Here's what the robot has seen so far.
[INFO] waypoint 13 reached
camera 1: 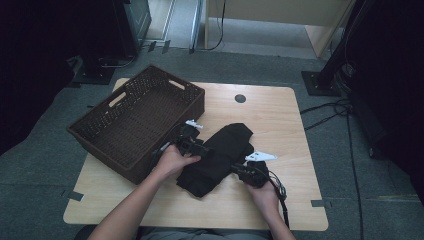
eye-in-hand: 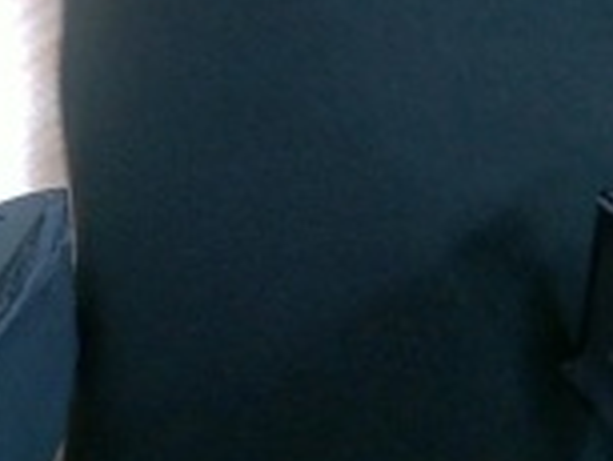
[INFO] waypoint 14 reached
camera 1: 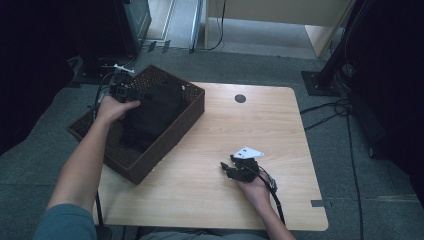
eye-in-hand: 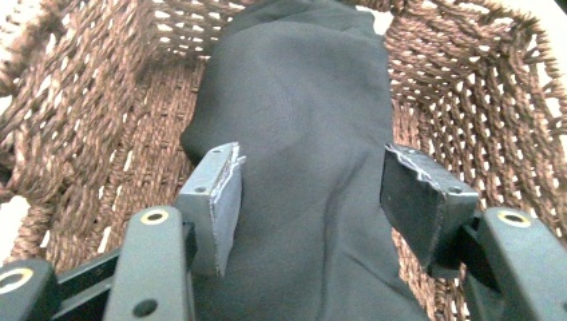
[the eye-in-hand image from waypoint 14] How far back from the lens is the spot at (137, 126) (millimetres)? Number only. 212
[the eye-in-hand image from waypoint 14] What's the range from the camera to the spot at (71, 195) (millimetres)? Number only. 158
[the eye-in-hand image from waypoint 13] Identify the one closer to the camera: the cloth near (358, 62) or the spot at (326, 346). spot at (326, 346)
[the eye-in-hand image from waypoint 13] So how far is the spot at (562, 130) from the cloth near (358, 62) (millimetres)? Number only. 42
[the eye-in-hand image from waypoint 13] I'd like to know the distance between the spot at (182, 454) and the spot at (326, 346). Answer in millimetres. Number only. 27
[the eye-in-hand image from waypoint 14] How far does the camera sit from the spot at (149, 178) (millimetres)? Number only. 202
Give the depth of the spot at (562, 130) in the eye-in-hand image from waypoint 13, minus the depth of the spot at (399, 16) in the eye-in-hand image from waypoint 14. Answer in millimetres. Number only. -54
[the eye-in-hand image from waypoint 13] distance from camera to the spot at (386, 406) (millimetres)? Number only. 125
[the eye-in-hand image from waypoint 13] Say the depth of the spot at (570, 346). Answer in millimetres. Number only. 143
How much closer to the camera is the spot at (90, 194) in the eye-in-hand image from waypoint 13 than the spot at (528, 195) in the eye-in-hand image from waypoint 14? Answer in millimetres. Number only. 63
